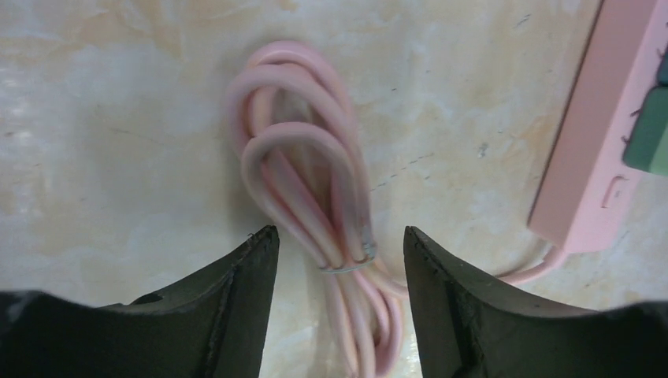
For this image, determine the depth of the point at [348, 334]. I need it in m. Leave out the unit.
0.176
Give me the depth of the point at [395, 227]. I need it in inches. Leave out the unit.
7.0
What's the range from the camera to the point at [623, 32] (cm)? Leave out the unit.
16.5
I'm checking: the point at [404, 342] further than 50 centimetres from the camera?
Nope
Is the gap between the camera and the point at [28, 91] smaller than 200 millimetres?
Yep
